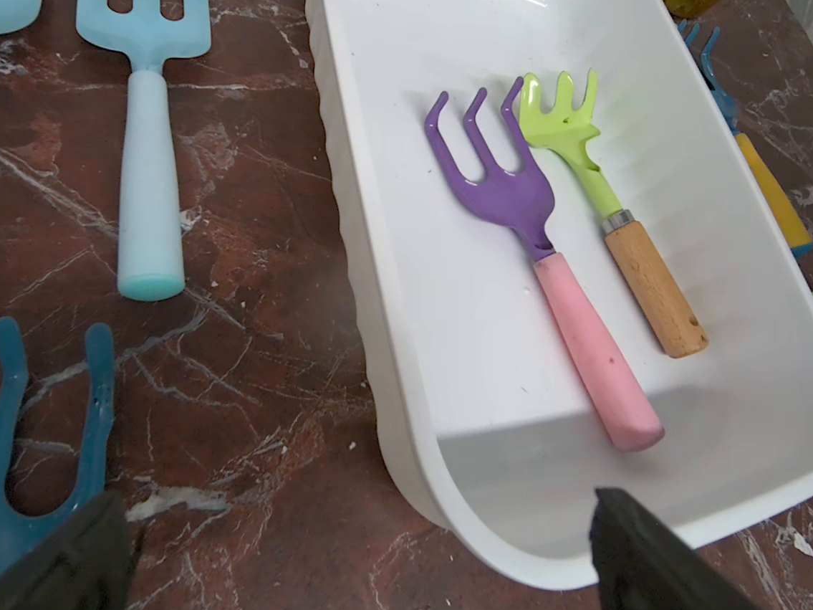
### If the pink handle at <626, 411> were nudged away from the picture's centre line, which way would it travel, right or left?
right

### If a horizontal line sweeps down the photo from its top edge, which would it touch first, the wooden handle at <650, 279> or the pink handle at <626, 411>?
the wooden handle

